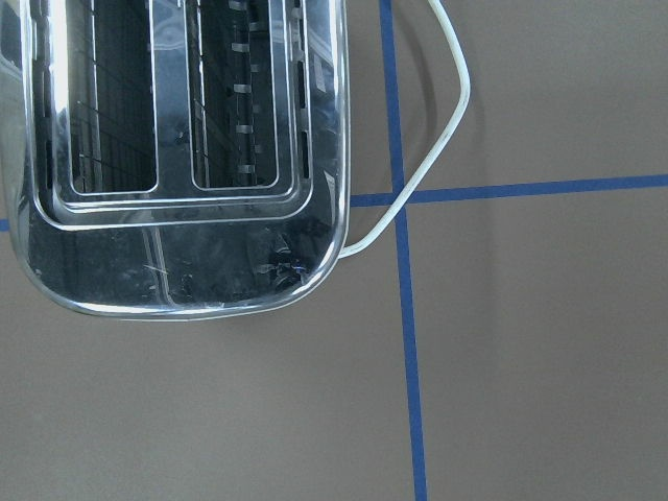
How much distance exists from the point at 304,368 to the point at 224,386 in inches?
2.60

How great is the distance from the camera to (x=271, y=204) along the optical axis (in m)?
0.21

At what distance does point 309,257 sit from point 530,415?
0.29 meters

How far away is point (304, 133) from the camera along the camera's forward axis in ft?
0.70

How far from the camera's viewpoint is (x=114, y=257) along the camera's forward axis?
0.687 feet

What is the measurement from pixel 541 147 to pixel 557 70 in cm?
6.6

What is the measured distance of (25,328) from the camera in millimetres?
390

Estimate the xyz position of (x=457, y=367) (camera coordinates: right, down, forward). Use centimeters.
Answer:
(10.2, 9.5, 40.0)

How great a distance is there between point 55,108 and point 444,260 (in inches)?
11.49

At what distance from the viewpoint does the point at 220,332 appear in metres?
0.40

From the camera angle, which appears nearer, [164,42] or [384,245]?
[164,42]

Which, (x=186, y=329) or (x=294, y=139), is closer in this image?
(x=294, y=139)

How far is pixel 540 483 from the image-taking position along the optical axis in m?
0.40

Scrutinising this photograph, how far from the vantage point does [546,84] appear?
0.40 meters

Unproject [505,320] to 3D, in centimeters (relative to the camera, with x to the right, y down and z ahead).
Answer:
(14.2, 5.7, 40.1)

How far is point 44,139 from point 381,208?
24.9cm

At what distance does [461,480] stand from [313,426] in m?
0.13

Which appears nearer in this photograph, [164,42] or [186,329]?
[164,42]

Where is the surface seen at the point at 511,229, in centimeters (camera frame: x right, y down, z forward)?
(14.7, -1.9, 40.1)

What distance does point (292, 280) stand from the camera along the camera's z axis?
0.702 feet

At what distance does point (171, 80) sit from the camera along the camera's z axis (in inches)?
8.29
